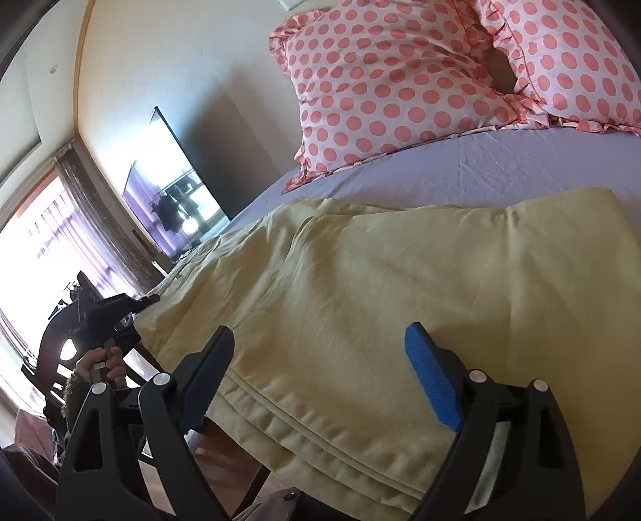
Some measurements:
How far does the camera sit from the spot at [342, 372], in centimetres? Reply in plain English. -> Roughly 13.4 centimeters from the viewpoint.
Depth-wise, which is further back, the spot at [125, 231] or the spot at [264, 286]? Reply in plain English. -> It would be the spot at [125, 231].
What depth would a depth sensor at the camera report for the spot at [346, 185], in centimetres? Reply in plain English. -> About 37.0 centimeters from the camera.
Is the spot at [203, 254] farther from the camera than the spot at [141, 263], or is it the other way around? Reply in plain English. -> The spot at [141, 263] lies farther out.
Give me the direct distance from the spot at [141, 263] to the spot at [125, 231]. Use centimetres. Reply in plain English. -> Just about 49.2 centimeters.
